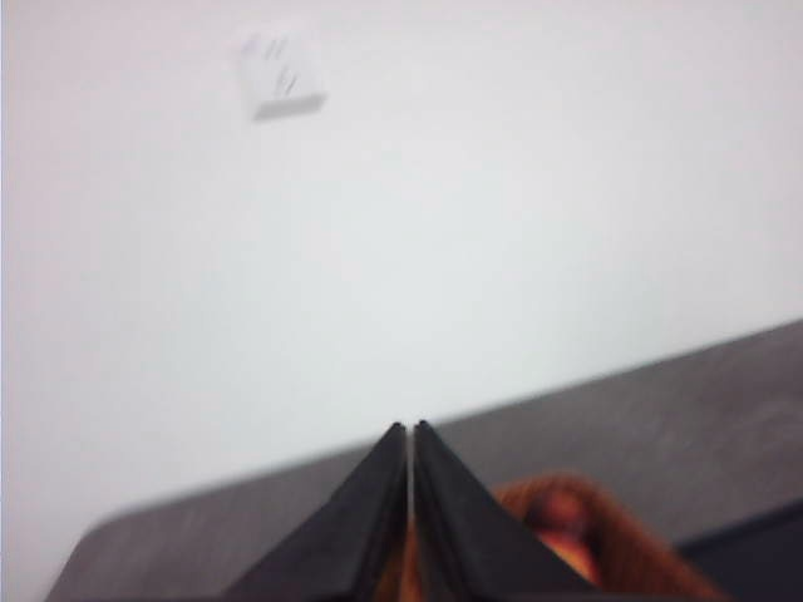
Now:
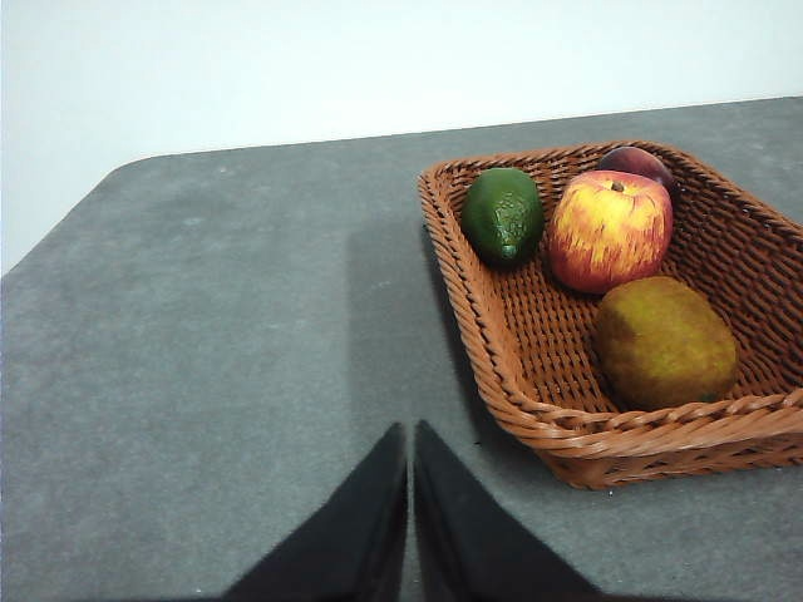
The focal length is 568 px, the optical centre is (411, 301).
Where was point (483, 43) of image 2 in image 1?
[410, 364]
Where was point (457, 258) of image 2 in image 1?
out of view
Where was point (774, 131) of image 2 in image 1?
[665, 403]
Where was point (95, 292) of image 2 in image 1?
out of view
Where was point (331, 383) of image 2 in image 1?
out of view
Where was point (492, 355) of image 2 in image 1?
out of view
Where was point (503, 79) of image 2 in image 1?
[432, 388]
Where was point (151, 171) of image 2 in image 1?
[118, 536]
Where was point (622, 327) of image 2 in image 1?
out of view
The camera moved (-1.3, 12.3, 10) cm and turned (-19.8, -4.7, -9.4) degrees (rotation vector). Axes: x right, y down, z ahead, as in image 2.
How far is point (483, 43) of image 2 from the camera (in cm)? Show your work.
In image 1: (410, 364)
Lens distortion: small
Without the rotation = (410, 364) rotated by (19.8, 4.7, 9.4) degrees = (463, 169)
Disparity in y = 169 - 43 = 126 px
Pixels from centre = 169 - 301 = -132 px
Depth = (focal length * move down - pixels from centre * move ahead) / disparity = (568 * 12.3 - (-132) * 10) / 126 = (6986.4 - (-1320)) / 126 = 8306.4 / 126 = 65.9 cm
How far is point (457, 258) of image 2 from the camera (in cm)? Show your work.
In image 1: out of view, so can't triangulate
Estimated depth: about 31.1 cm
